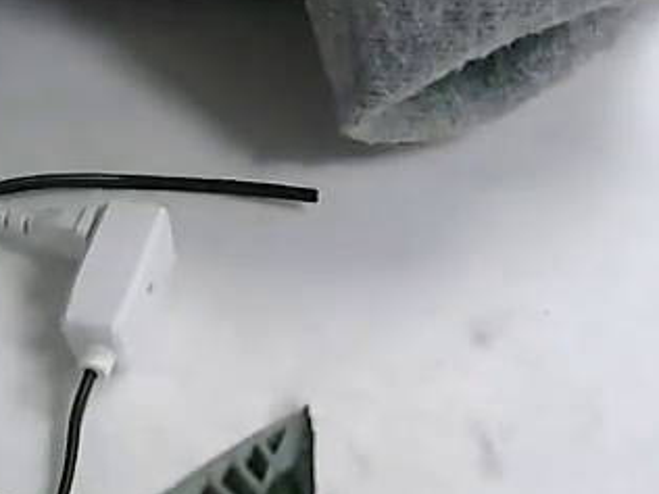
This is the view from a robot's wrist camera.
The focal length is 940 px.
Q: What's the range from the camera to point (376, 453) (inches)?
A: 11.7
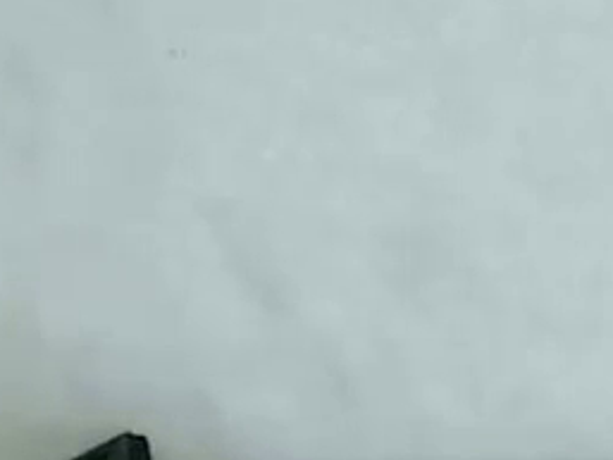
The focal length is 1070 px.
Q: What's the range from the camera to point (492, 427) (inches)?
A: 4.8
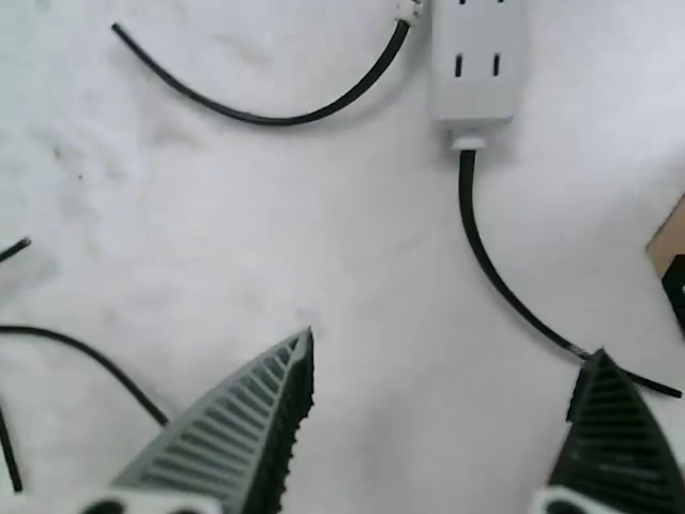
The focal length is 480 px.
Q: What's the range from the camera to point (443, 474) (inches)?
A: 7.8
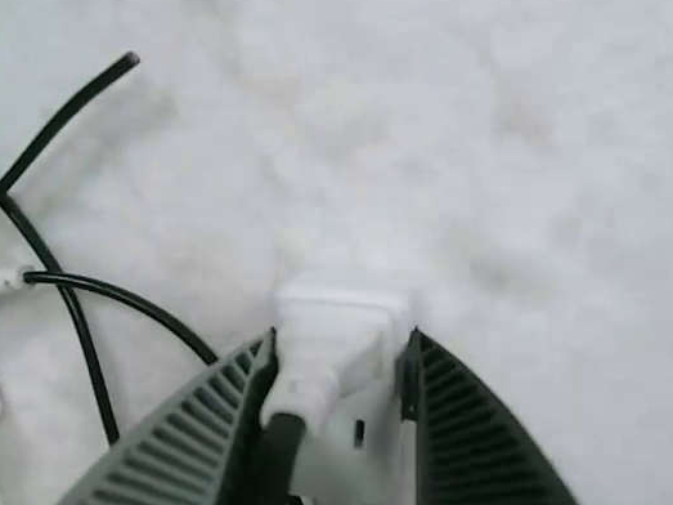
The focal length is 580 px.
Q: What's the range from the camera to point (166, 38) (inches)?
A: 5.9
